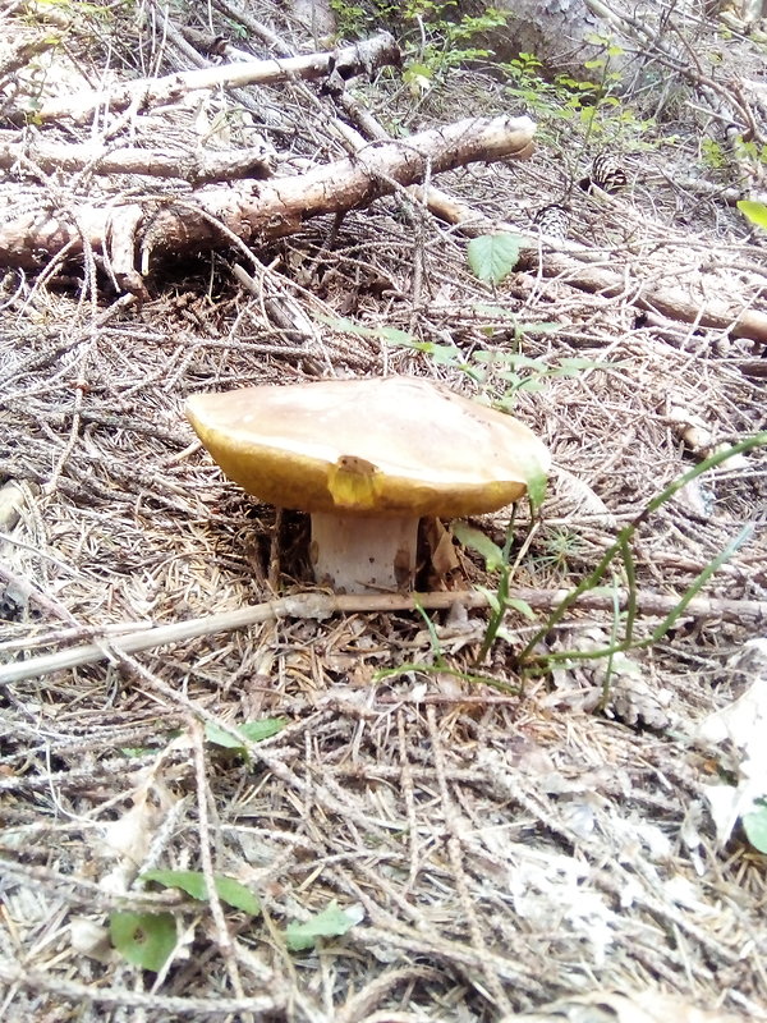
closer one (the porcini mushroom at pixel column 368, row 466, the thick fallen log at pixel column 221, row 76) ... The porcini mushroom.
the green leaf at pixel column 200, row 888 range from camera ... 30.8 centimetres.
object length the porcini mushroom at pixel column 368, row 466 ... 13.8 centimetres.
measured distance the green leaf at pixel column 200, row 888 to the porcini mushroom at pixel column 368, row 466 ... 15.8 centimetres.
